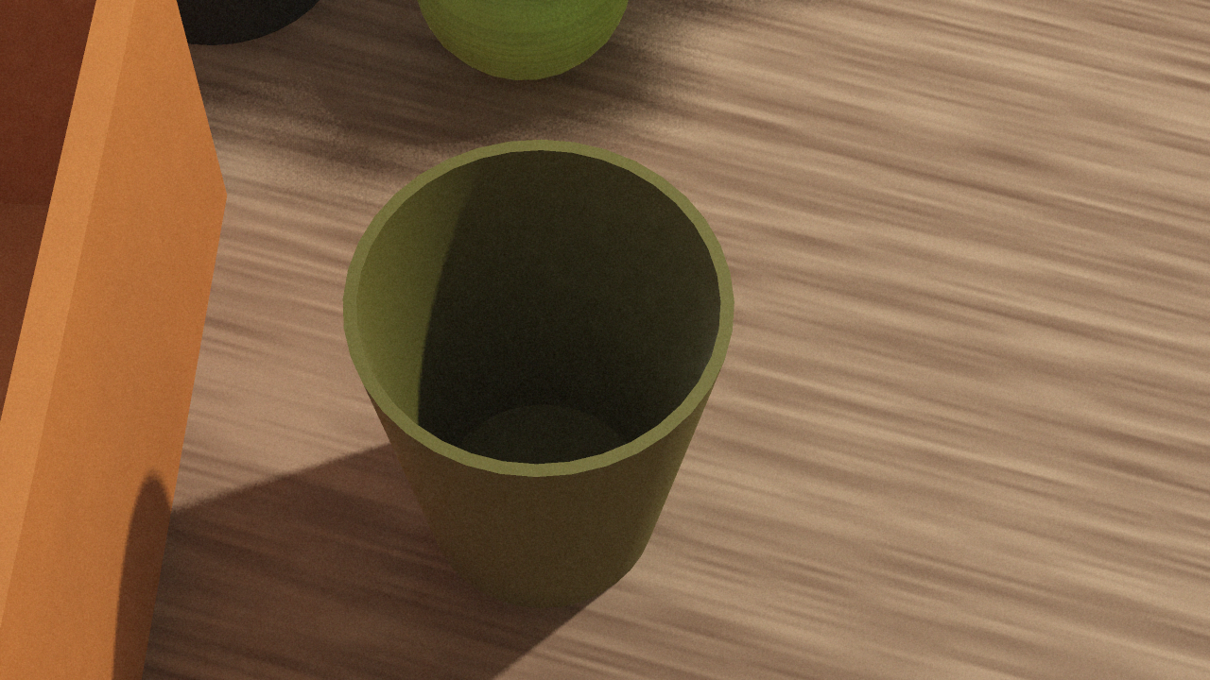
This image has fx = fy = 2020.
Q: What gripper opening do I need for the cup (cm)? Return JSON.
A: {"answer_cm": 8.3}
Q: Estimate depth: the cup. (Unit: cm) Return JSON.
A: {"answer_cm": 53.0}
